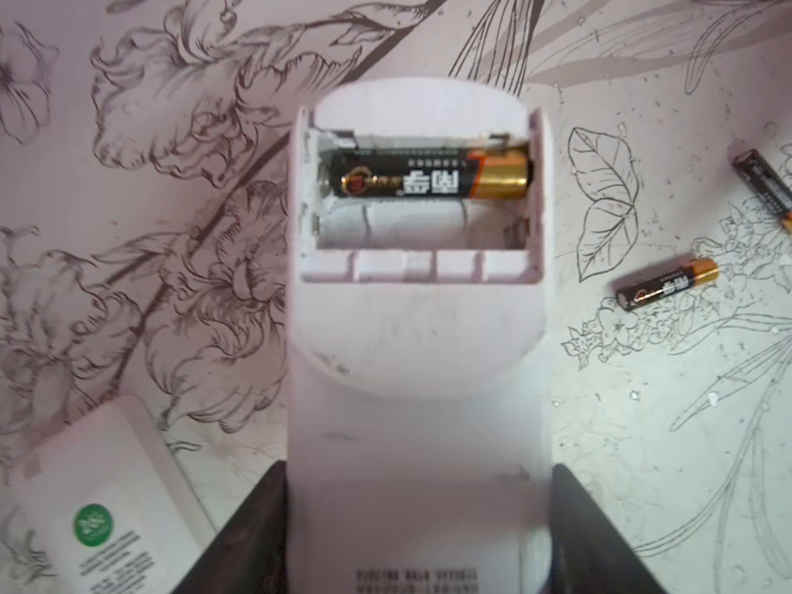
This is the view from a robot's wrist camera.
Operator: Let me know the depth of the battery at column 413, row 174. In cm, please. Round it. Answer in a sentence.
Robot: The distance from the camera to the battery at column 413, row 174 is 9 cm.
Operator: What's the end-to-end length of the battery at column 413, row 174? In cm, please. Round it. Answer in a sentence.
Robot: The true length of the battery at column 413, row 174, not its pixel size, is 5 cm.
